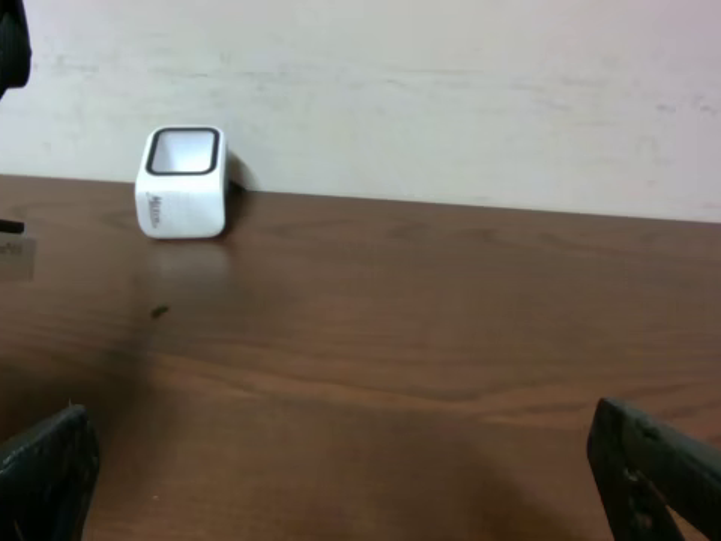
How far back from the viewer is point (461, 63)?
0.522m

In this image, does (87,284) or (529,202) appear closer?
(87,284)

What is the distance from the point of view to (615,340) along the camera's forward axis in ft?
1.280

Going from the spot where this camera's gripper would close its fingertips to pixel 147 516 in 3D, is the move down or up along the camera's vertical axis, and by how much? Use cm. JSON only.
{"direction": "down", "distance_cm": 9.2}

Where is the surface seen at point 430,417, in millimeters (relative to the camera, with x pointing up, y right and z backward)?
(-93, 44, -312)

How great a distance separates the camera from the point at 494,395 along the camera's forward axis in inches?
13.04

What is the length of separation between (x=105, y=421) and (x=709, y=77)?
0.632 m

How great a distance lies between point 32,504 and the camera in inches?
2.96

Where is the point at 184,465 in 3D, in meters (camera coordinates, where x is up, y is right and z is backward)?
(-0.111, -0.100, -0.271)

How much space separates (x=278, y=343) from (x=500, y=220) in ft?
1.060

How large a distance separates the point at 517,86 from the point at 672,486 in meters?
0.524

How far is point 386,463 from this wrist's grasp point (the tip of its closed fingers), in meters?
0.202

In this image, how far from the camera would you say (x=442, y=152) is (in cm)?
57.3

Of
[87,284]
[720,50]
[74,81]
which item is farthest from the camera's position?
[74,81]

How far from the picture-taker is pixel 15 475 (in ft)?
0.231

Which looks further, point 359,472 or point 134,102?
point 134,102

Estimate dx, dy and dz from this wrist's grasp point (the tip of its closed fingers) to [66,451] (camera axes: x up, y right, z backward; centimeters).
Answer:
(0.2, -4.7, 1.2)

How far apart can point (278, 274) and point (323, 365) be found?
12.9cm

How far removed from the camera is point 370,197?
1.998 ft

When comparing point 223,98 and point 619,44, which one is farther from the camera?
point 223,98

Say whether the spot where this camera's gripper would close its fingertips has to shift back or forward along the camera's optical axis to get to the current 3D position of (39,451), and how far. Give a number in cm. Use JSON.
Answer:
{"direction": "back", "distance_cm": 1.9}

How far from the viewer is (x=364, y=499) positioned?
0.857 ft

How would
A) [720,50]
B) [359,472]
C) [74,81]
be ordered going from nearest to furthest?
[359,472] < [720,50] < [74,81]

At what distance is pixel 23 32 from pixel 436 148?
0.459m

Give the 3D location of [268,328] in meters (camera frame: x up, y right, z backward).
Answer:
(-0.045, -0.073, -0.380)

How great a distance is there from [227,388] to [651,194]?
527 millimetres

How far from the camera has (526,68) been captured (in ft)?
1.706
